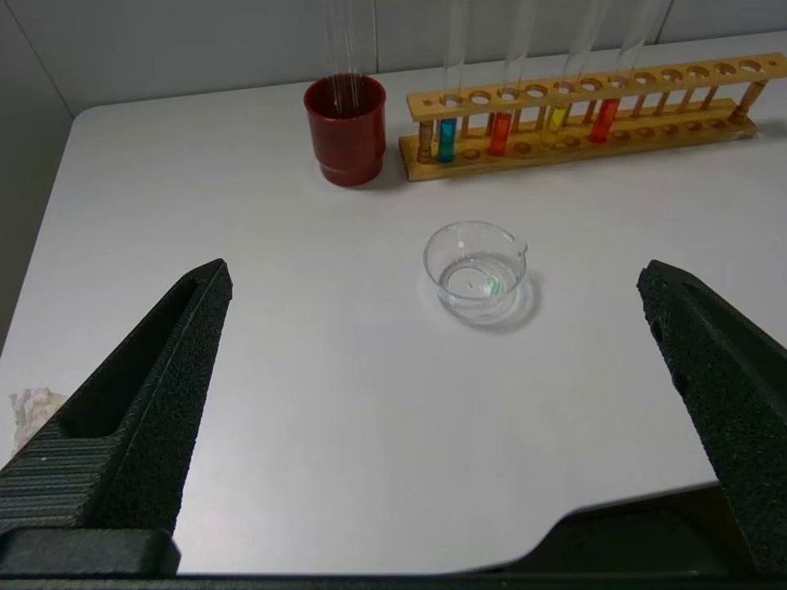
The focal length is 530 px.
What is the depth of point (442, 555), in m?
0.350
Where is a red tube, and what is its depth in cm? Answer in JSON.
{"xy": [608, 109], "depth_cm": 54.4}
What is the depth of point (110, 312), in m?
0.475
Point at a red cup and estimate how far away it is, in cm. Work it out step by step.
Position in the image: (346, 95)
Opposite edges: (344, 74), (344, 185)
Span in pixels = 185 - 74 = 111 px
Real span ≈ 11.1 cm
Depth = focal length × real span / span in pixels = 530 × 11.1 / 111 = 53.0 cm
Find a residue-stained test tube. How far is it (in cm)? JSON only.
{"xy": [499, 117], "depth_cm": 53.2}
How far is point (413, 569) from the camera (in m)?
0.346
